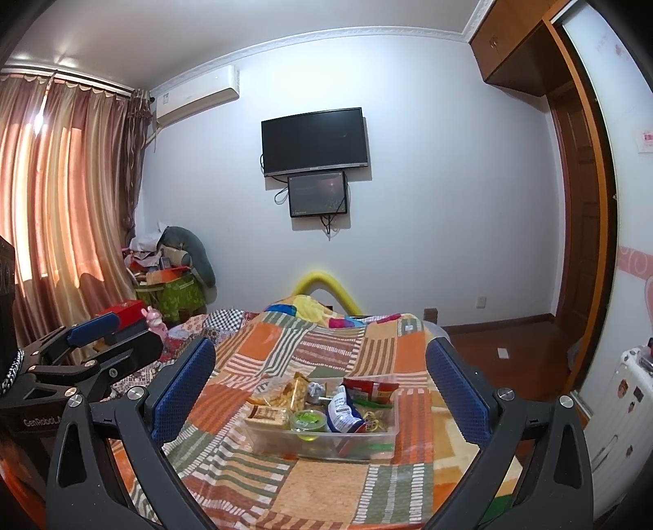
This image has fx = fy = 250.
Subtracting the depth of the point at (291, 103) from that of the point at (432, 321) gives -0.47 m.
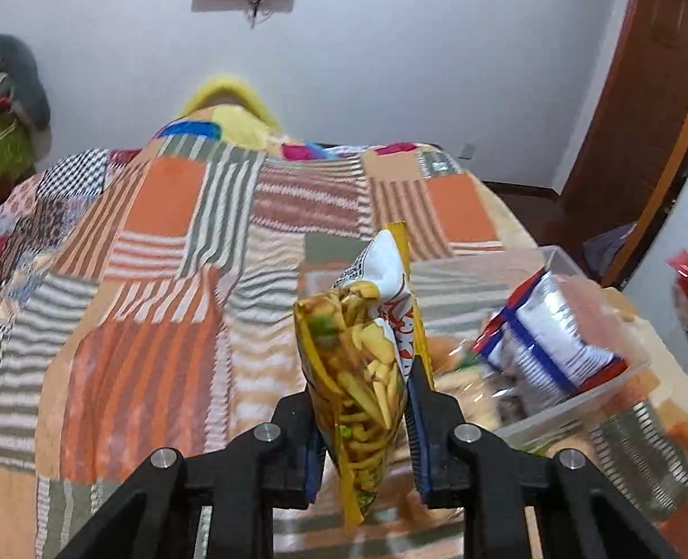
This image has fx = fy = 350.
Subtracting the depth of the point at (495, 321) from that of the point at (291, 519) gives -0.05 m.
